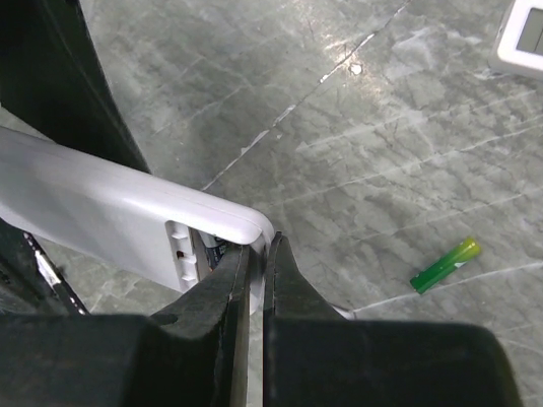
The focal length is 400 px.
What is the distance between the camera and pixel (303,200) in centimeters? It's roughly 25.1 cm from the lens.
What is the distance between the camera and pixel (527,285) in centimeters? It's roughly 22.4 cm from the lens.
What is the distance between the camera and pixel (32,43) in centimeters? It's roughly 14.1 cm from the lens.
What is the distance between the camera and pixel (37,84) in centimeters? It's roughly 15.4 cm from the lens.
What is the distance between the camera and pixel (90,226) in centimeters? It's roughly 15.7 cm from the lens.
What is the distance between the camera and pixel (326,313) in centimeters? It's roughly 8.1 cm from the lens.
Please report the distance between the lens and pixel (447,247). I need it in centimeters. Maybe 23.3 cm.
